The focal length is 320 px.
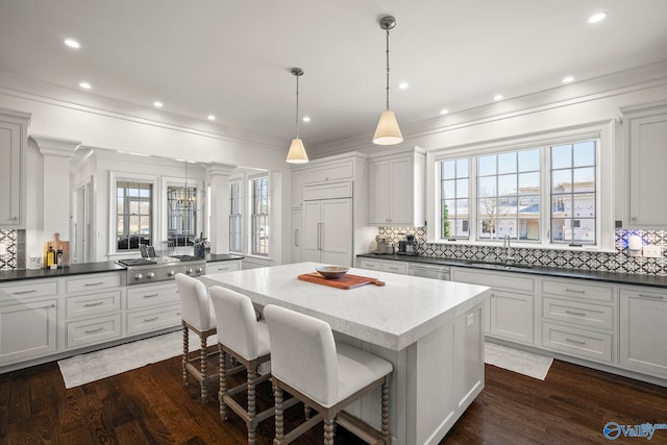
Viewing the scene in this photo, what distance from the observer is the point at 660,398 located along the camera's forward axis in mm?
2592

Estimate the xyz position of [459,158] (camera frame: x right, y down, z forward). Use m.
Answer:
(1.82, -0.92, 4.57)

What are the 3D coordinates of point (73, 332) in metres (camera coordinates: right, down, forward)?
(-2.76, 1.17, 3.36)

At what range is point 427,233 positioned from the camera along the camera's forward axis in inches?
189

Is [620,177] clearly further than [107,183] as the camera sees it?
No

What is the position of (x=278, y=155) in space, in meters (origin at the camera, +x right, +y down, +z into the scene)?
(-1.02, -1.24, 5.88)

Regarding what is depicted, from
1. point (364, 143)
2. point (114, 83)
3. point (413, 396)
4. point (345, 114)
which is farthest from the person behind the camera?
point (364, 143)

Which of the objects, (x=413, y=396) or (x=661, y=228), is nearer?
(x=413, y=396)

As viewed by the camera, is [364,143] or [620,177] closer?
[620,177]

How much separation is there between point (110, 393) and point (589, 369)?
4.41 metres

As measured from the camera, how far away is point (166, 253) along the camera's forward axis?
5695 millimetres

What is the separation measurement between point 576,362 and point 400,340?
2.90 m

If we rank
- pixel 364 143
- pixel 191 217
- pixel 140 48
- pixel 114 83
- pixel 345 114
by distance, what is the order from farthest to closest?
1. pixel 191 217
2. pixel 364 143
3. pixel 345 114
4. pixel 114 83
5. pixel 140 48

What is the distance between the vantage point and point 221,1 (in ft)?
7.38

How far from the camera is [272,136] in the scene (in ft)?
18.5

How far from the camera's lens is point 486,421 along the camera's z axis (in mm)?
2303

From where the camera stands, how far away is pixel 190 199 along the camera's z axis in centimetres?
699

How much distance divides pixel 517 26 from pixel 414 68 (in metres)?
0.95

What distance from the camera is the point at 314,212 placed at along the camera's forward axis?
5.58 meters

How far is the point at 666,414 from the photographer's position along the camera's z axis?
7.81 ft

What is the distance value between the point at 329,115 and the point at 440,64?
6.07 ft

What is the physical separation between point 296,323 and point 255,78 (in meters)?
2.87

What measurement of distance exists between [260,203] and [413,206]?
3.41 meters
